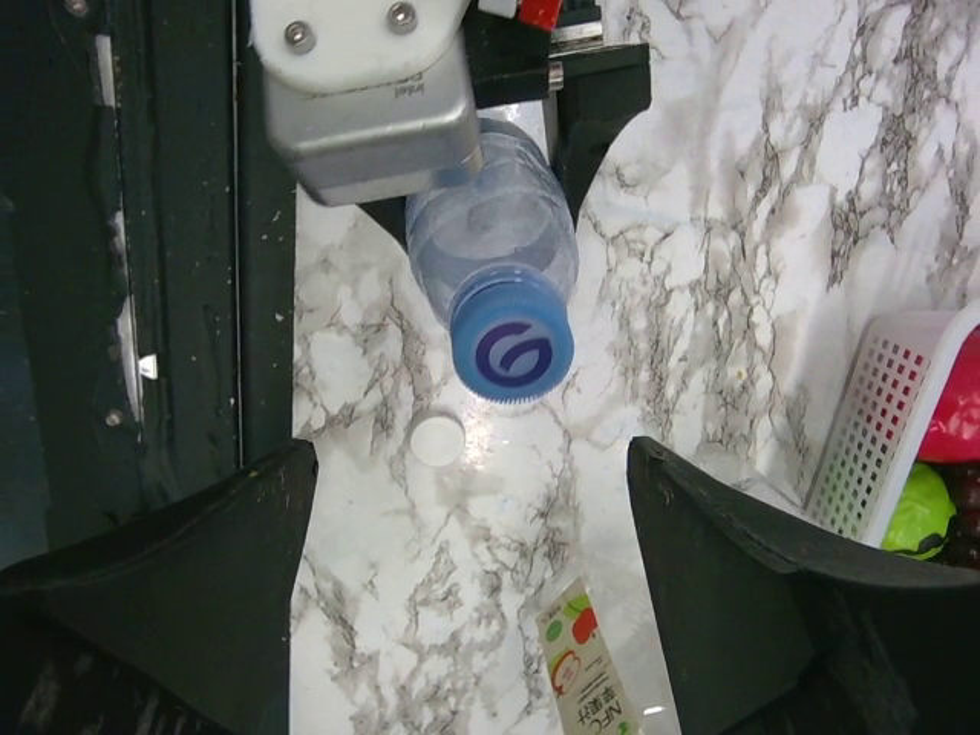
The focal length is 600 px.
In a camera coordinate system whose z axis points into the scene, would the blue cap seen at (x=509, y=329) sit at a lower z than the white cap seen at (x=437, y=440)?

yes

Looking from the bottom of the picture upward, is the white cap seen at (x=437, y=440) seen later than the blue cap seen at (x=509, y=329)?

no

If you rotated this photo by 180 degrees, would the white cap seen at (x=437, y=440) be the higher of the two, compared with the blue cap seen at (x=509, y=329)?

yes

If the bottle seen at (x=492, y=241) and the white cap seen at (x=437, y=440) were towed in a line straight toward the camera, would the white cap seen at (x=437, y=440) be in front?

no

